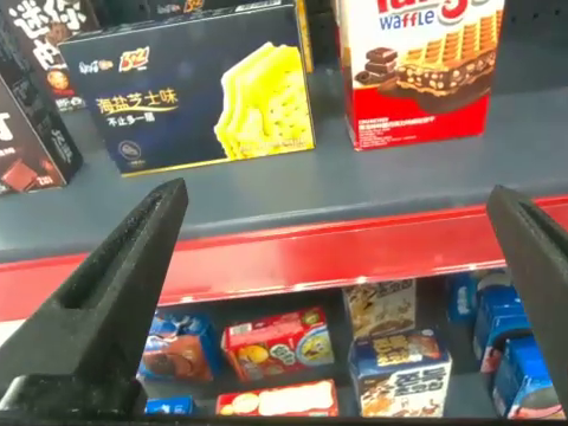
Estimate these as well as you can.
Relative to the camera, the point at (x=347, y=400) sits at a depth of 523 mm.
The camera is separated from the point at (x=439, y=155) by 269 mm.
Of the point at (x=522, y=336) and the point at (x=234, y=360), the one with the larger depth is the point at (x=234, y=360).
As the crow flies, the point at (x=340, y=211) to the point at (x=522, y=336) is 373 mm.
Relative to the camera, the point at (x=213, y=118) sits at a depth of 283 mm.
